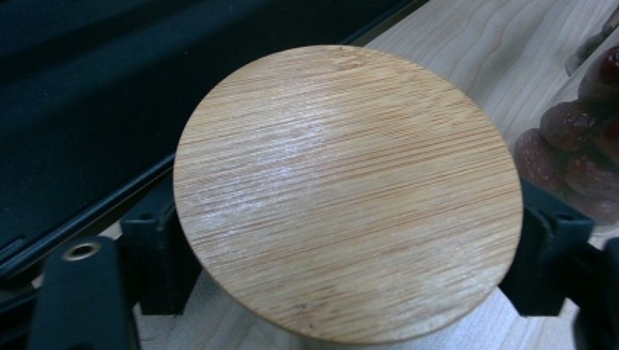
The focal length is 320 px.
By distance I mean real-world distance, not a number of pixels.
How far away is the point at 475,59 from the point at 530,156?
10.0 cm

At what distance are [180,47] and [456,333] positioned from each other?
0.217 meters

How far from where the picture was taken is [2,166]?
0.486ft

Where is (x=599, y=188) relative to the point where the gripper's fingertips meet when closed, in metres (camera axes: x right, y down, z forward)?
(0.113, 0.004, 0.022)

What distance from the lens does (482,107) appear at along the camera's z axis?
0.196 meters

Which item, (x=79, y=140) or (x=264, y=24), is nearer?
(x=79, y=140)

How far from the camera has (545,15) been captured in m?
0.262

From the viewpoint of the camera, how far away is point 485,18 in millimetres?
254

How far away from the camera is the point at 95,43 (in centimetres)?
20.1

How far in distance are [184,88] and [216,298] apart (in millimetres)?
121

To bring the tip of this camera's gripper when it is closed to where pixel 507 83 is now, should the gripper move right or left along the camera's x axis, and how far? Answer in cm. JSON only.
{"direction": "right", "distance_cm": 12.3}

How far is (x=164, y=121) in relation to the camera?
0.560 ft

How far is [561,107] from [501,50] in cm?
11.5

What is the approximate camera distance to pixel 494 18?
25.5 centimetres

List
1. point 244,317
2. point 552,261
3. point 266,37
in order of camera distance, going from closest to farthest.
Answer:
point 552,261 → point 244,317 → point 266,37

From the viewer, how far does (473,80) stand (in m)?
0.210

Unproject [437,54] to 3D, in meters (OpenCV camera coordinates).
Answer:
(0.090, -0.086, 0.223)

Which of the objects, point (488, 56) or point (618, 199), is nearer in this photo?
point (618, 199)

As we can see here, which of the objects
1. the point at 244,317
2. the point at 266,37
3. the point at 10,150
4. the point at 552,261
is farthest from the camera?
the point at 266,37

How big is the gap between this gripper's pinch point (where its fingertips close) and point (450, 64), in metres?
0.158

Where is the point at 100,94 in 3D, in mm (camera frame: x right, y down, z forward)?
(-119, -46, 178)

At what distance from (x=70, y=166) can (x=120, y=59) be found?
0.080 meters

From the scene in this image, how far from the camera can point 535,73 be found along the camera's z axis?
0.719 ft

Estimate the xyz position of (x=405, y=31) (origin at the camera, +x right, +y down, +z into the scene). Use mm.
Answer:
(71, -107, 235)

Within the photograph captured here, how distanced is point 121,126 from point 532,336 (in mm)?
214

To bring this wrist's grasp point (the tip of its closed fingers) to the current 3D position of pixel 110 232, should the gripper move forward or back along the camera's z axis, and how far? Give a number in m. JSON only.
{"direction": "forward", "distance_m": 0.028}

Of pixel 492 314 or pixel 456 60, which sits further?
pixel 456 60
